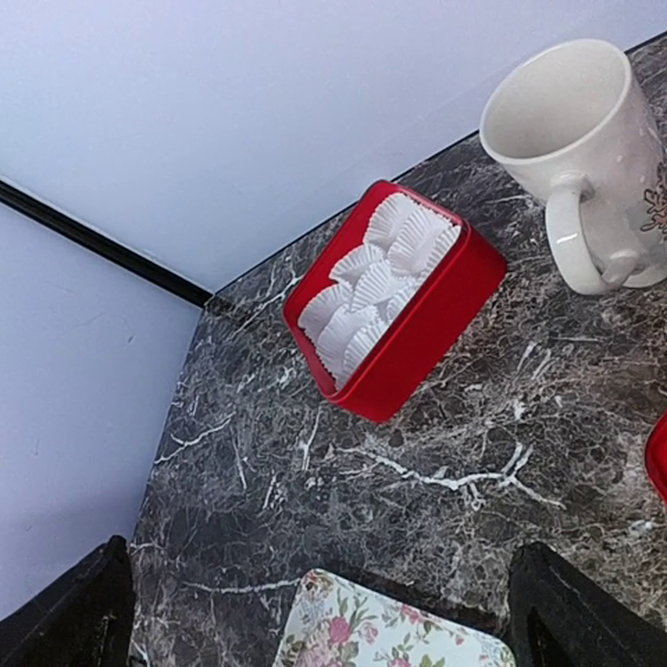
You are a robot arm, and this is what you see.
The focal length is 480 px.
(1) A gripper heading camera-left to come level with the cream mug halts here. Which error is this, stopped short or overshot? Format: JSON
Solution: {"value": "overshot"}
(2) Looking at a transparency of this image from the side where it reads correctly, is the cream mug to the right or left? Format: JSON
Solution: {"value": "right"}
